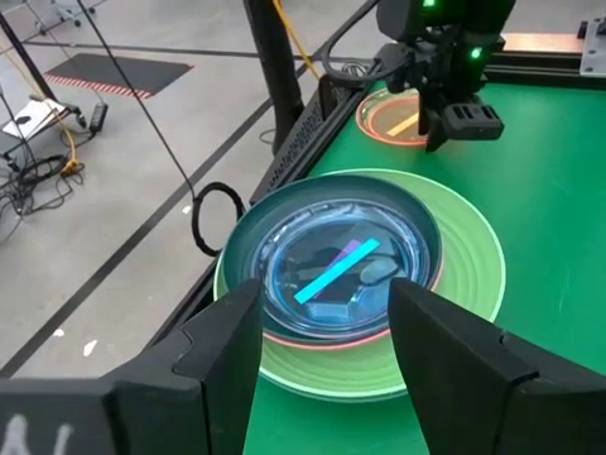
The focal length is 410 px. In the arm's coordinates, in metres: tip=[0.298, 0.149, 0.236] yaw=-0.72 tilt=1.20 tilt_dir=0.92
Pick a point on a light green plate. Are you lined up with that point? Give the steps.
Light green plate: pixel (346, 374)
Where the gripper would land if lowered vertically: below the picture
Gap right in the picture ≈ -0.004 m
Gap up in the picture ≈ 0.083 m
Picture right, in the arm's axes = (cos(yaw), sin(yaw)) = (cos(-0.72), sin(-0.72)) = (0.752, -0.659)
Picture up, in the arm's axes = (-sin(yaw), cos(yaw)) = (0.659, 0.752)
Move = gap right · picture right + gap up · picture up = -0.004 · (0.752, -0.659) + 0.083 · (0.659, 0.752) = (0.052, 0.065) m
New position = tip + move = (0.298, 0.149) + (0.052, 0.065) = (0.350, 0.214) m
Distance to move = √(0.052² + 0.065²) = 0.083 m
Lined up (within 0.02 m)? 0.083 ≥ 0.02, so no
